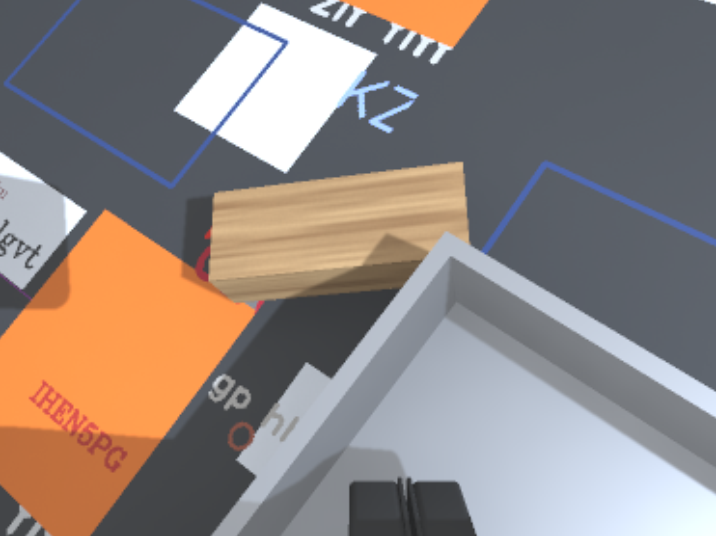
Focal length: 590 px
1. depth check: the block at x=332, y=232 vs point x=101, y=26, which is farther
point x=101, y=26
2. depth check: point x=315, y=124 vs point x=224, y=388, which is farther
point x=315, y=124
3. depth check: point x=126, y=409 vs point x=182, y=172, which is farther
point x=182, y=172
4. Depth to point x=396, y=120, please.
6.2 in
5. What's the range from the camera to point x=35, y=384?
5.9 in
